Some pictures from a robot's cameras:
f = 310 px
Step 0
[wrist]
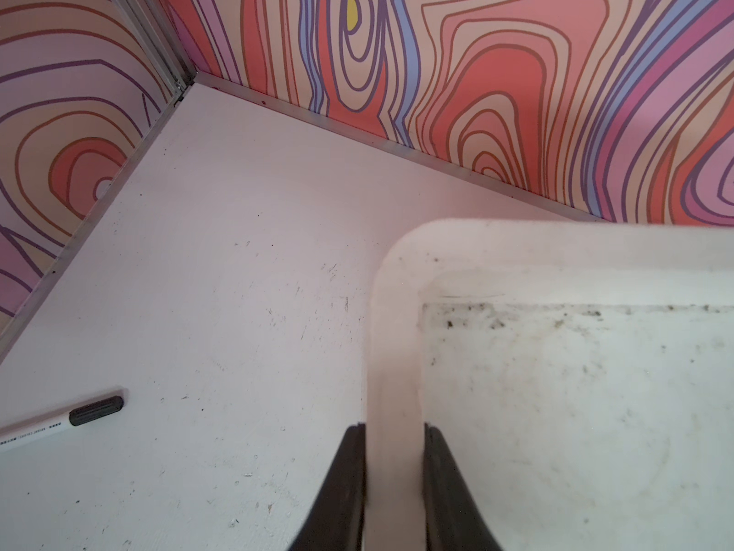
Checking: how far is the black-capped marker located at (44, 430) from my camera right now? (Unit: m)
0.319
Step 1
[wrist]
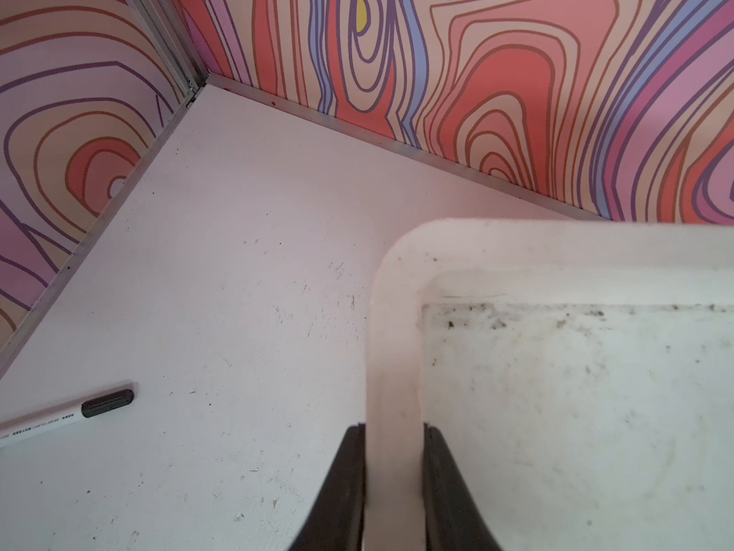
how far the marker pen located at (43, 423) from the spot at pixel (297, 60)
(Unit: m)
0.463
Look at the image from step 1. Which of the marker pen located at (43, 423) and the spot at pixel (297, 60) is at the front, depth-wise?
marker pen located at (43, 423)
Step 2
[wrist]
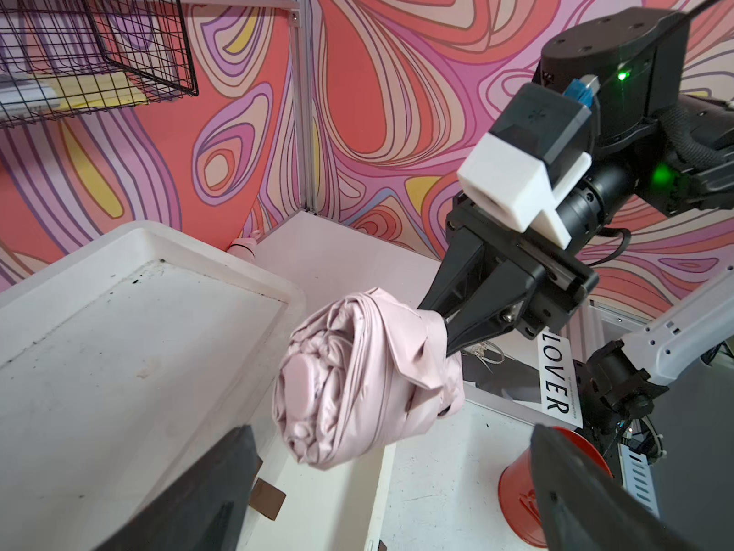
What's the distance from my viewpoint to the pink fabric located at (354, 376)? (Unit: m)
0.131
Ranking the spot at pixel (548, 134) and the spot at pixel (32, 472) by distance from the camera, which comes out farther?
spot at pixel (32, 472)
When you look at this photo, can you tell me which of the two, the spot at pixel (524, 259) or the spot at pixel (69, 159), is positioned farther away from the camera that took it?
spot at pixel (69, 159)
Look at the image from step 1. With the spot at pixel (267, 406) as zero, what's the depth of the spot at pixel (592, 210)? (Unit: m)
0.088
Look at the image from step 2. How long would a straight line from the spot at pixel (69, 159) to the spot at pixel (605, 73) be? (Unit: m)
0.600
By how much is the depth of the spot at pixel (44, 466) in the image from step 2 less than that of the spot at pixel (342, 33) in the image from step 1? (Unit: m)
0.146
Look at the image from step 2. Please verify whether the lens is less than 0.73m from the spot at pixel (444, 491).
yes
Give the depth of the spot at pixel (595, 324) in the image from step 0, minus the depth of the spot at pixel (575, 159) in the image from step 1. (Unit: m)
-0.254
